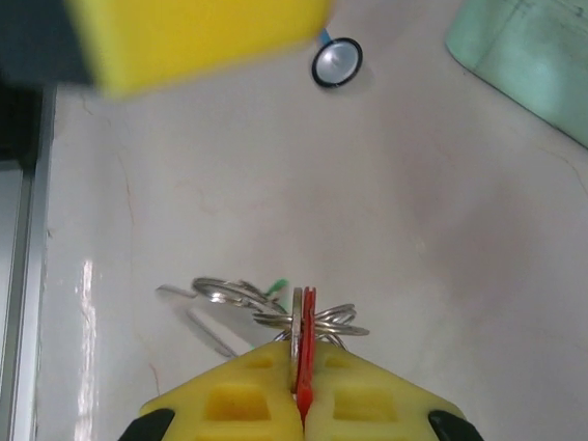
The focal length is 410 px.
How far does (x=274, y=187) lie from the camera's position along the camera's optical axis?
0.992ft

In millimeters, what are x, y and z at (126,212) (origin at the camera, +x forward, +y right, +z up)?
(282, -116, 6)

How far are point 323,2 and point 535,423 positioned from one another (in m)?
0.286

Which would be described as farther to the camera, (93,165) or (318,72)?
(318,72)

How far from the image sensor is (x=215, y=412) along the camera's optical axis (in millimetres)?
69

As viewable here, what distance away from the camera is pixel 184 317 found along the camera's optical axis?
25.6 centimetres

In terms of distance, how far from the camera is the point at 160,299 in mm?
259

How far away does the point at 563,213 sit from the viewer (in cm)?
31.7

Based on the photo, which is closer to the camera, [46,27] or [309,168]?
[46,27]

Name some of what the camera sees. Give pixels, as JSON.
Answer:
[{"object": "keyring", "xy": [232, 291]}]

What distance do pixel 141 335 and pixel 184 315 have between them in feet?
0.090

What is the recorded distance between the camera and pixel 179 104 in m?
0.325

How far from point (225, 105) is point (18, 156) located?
6.02 inches

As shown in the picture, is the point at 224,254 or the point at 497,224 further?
the point at 497,224

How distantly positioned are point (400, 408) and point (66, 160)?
11.91 inches

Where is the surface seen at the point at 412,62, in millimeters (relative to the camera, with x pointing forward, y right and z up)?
(371, 109, 145)

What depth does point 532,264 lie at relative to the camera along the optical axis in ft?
0.971

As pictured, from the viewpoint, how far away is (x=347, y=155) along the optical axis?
32.1 centimetres
